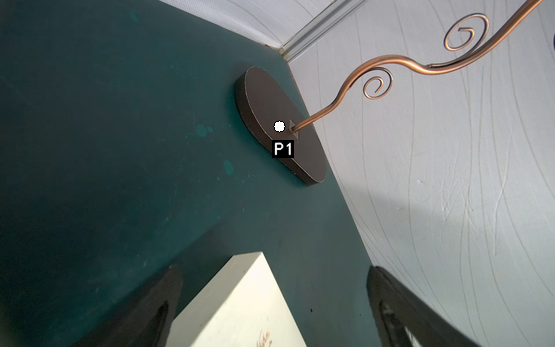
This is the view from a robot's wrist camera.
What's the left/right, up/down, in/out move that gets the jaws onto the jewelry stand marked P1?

Right: 5 mm, then up: 15 mm, then forward: 209 mm

